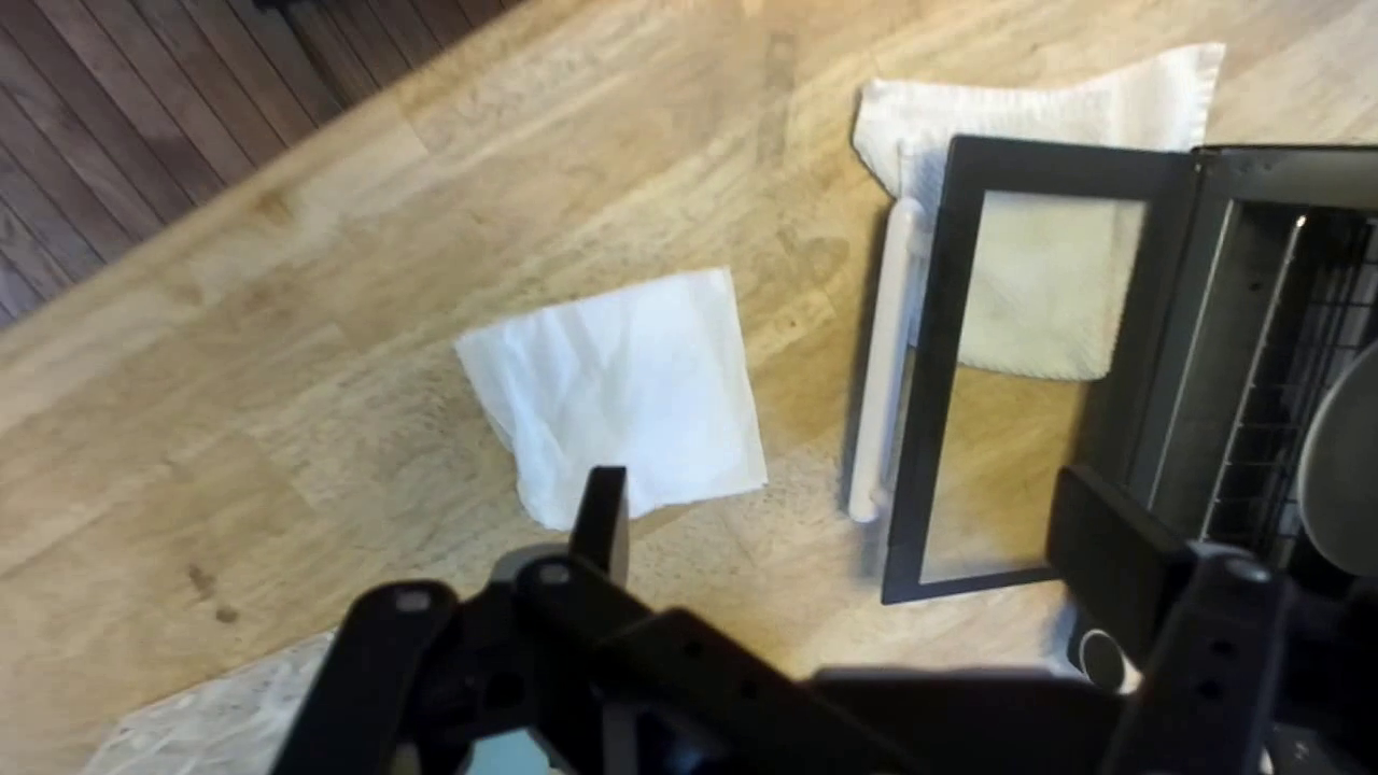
Input: To push the round grey disc off the farther of the photo's left and right edges, which side of it do I poke, left or right?
Output: right
Input: From the viewpoint of someone looking out from the camera, is the round grey disc on their right or left?
Output: right
